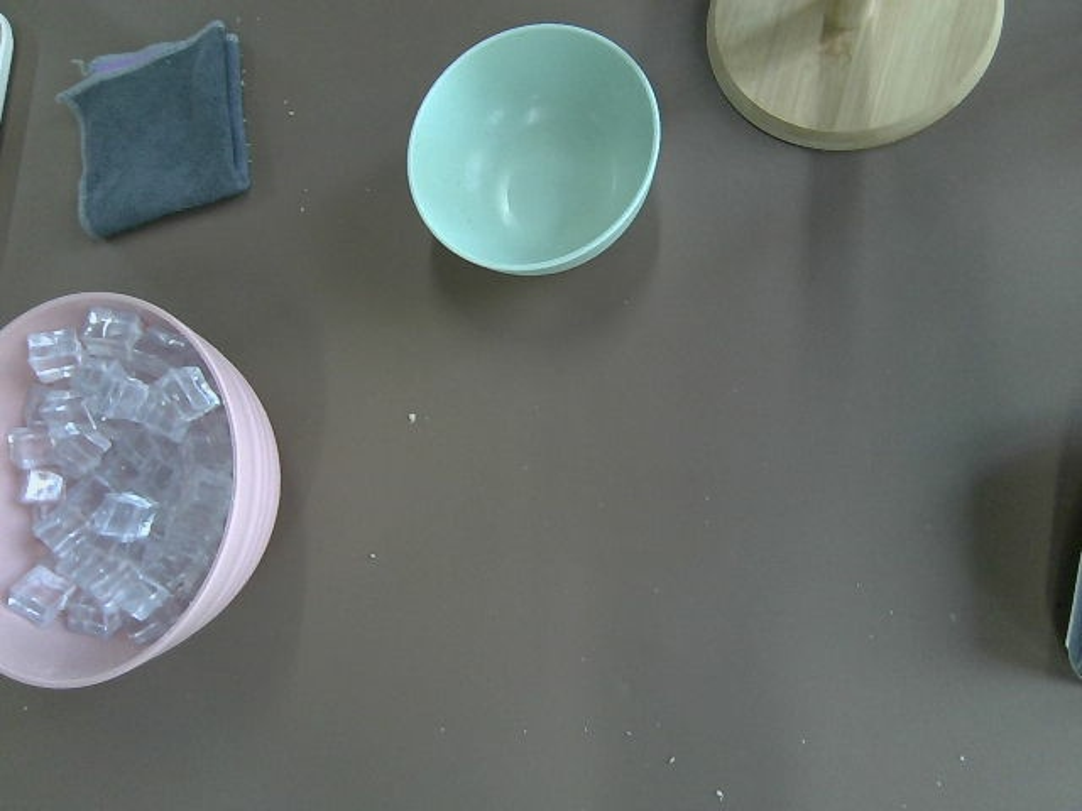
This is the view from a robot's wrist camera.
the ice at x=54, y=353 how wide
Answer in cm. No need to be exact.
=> Just about 3 cm.
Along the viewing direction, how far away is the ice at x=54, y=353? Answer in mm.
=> I'd say 426 mm.
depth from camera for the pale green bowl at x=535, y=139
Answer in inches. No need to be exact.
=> About 18 in.
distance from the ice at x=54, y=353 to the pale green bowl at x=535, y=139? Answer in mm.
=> Somewhere around 291 mm.
